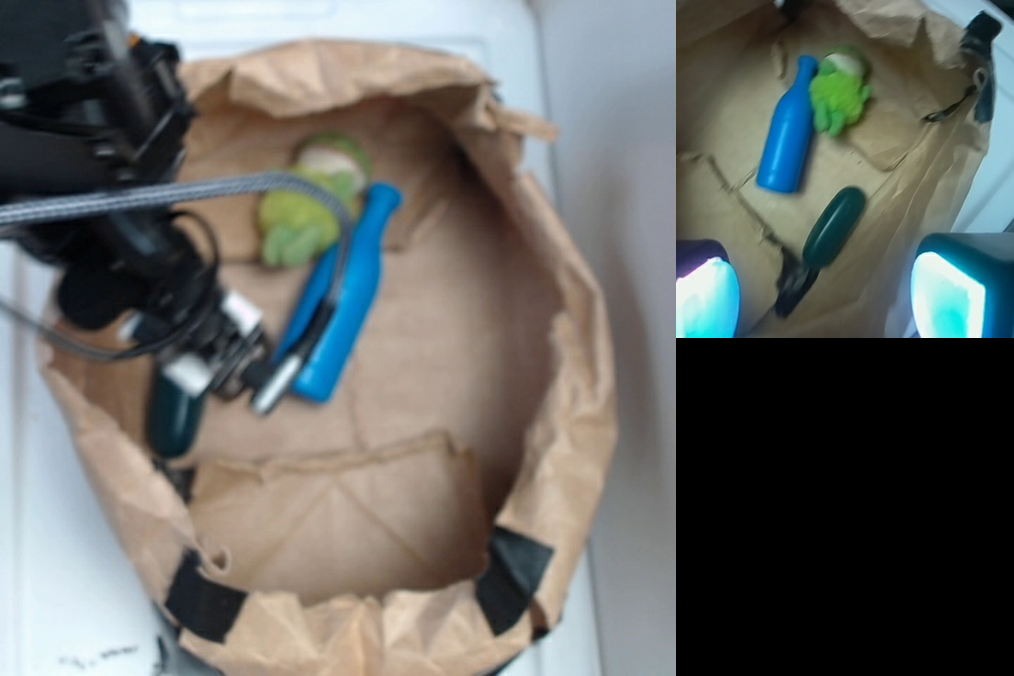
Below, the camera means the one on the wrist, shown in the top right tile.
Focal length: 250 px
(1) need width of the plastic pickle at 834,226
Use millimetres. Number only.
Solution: 28
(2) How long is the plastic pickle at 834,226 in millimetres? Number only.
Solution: 76
